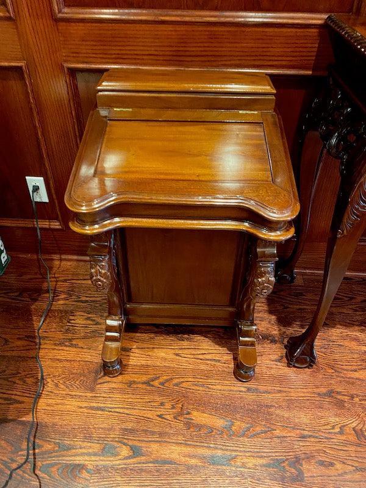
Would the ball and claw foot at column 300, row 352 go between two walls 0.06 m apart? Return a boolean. false
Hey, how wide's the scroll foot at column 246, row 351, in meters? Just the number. 0.05
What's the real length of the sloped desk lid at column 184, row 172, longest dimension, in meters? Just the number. 0.50
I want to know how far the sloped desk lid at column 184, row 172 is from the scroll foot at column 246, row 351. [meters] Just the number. 0.61
